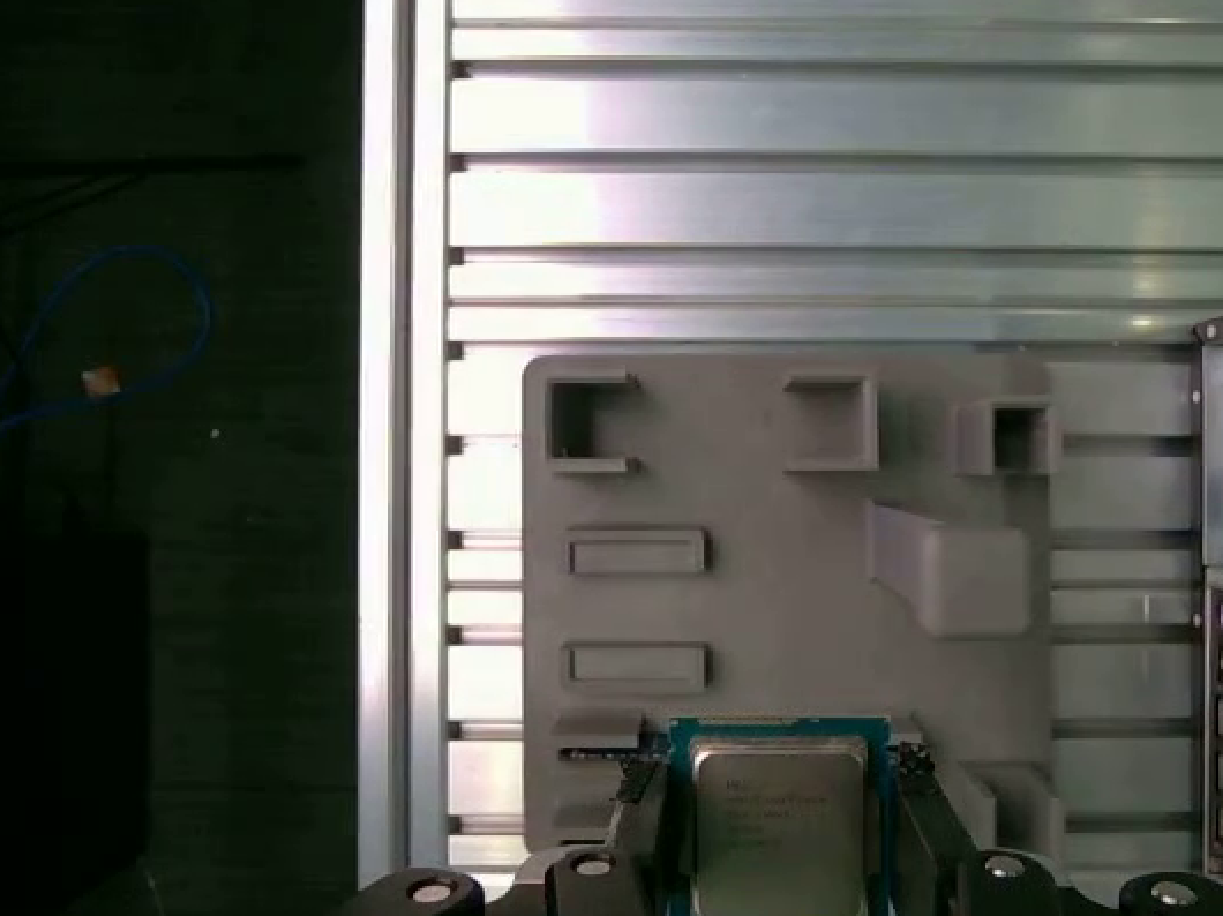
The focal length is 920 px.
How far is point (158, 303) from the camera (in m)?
1.229
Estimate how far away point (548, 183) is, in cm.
38.6
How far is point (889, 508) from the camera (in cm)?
34.1
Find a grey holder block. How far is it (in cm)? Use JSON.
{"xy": [961, 577], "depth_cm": 23.8}
